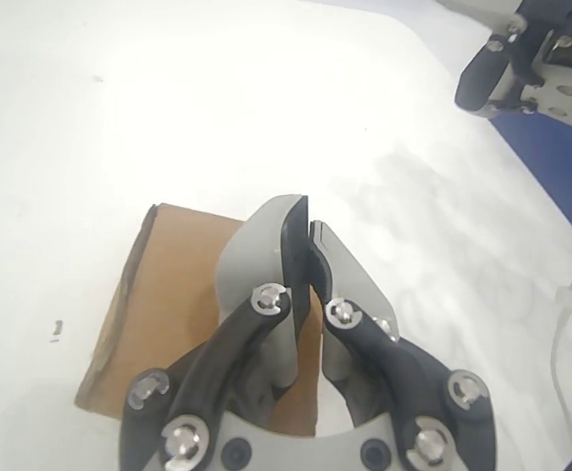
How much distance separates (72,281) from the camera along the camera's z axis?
199 mm

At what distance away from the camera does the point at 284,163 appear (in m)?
0.29

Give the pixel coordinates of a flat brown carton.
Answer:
(158, 290)

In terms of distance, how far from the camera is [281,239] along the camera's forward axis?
0.11 meters

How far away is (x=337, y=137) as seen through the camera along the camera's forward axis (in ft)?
1.08

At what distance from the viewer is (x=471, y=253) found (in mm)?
301

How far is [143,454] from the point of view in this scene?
0.07m

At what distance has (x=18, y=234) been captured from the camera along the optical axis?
0.666ft

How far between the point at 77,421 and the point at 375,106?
0.39 m

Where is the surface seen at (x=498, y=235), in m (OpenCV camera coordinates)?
(0.221, 0.001, 0.324)

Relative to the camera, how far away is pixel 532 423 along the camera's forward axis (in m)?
0.23

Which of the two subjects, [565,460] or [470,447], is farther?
[565,460]

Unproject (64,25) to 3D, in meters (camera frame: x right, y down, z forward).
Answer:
(-0.206, -0.196, 0.302)

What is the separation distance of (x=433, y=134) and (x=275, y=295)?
14.69 inches

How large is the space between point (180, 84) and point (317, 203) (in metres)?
0.17

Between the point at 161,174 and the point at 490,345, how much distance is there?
293 mm

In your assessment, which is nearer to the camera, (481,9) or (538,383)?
(481,9)

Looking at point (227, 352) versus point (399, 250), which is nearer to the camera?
point (227, 352)
